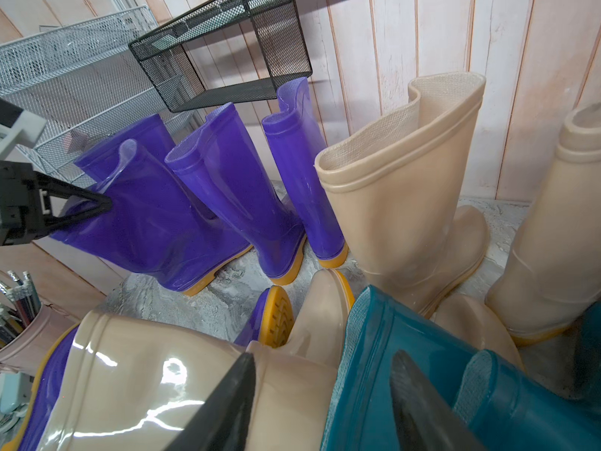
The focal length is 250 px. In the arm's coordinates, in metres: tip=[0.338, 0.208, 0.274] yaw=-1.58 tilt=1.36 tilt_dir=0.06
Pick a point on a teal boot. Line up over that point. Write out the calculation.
Teal boot: pixel (439, 351)
Where the gripper would land: (370, 435)
Gap right in the picture ≈ 0.053 m
Gap up in the picture ≈ 0.041 m
Picture right, in the arm's axes = (cos(yaw), sin(yaw)) = (cos(-1.58), sin(-1.58)) = (-0.009, -1.000)
Picture up, in the arm's axes = (-sin(yaw), cos(yaw)) = (1.000, -0.009)
Move = gap right * picture right + gap up * picture up = 0.053 * (-0.009, -1.000) + 0.041 * (1.000, -0.009) = (0.041, -0.053) m
Goal = tip + move = (0.338, 0.208) + (0.041, -0.053) = (0.379, 0.155) m
Length of the move = sqrt(0.041^2 + (-0.053)^2) = 0.067 m
Lined up before moving (within 0.02 m)? 0.067 >= 0.02, so no
